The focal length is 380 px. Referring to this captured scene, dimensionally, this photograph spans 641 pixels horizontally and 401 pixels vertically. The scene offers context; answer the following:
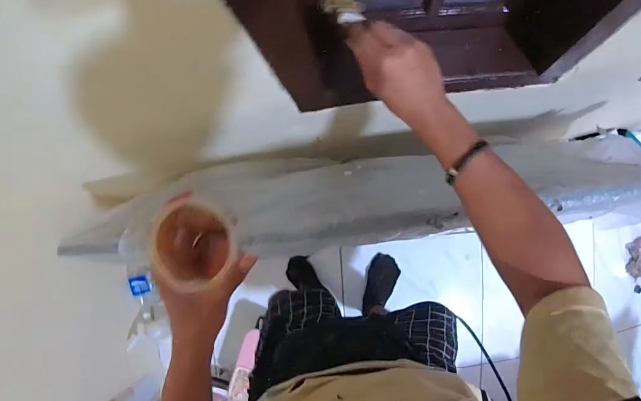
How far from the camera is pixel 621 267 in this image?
108.7 centimetres

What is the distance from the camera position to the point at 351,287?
122.8cm

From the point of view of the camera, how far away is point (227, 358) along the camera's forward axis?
1.21 metres

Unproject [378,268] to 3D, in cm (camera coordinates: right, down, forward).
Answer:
(19.3, 22.6, 122.8)

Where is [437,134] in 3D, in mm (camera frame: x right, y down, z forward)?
(119, -67, 369)

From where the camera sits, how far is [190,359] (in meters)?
0.32

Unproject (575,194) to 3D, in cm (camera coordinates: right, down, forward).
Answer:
(37.7, -0.5, 46.8)

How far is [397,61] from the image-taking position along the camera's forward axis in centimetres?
34.4

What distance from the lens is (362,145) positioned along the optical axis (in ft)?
2.74

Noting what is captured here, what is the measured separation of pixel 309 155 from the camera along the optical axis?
2.689 ft

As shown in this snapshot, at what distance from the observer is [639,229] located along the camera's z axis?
105.4 cm

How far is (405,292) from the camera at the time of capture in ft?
3.92
